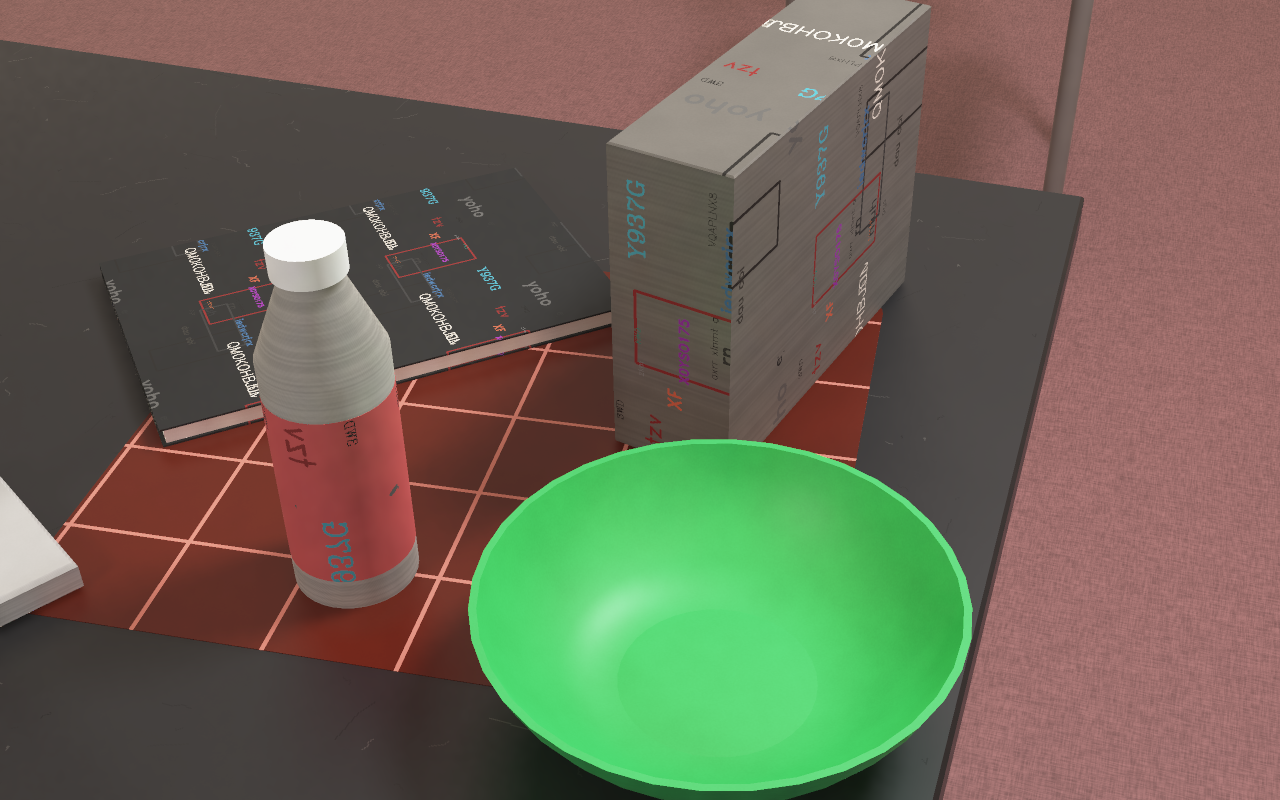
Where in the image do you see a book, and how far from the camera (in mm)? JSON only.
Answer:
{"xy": [408, 265], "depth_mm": 859}

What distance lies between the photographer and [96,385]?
0.794 m

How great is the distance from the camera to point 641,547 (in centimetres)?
66.4

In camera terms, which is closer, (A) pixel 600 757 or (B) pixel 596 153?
(A) pixel 600 757

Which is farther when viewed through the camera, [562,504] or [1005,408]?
[1005,408]

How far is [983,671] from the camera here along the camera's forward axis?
1690 millimetres

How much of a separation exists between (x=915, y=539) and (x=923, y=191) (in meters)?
0.361

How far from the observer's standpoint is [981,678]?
1.682 metres

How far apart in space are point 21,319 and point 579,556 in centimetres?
37.3

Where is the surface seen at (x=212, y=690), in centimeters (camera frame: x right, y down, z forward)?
(-16.8, 11.4, 62.8)

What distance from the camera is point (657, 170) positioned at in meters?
0.650

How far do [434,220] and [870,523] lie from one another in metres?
0.360

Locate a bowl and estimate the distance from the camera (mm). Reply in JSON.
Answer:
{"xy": [720, 619], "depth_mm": 649}

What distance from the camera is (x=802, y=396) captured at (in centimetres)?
77.5

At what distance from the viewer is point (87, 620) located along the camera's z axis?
0.660 m

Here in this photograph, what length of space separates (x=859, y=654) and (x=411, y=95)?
2.335 meters

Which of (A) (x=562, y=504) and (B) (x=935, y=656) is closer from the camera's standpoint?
(B) (x=935, y=656)

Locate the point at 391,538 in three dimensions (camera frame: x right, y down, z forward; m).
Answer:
(-0.102, 0.057, 0.652)

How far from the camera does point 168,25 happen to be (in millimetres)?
3079
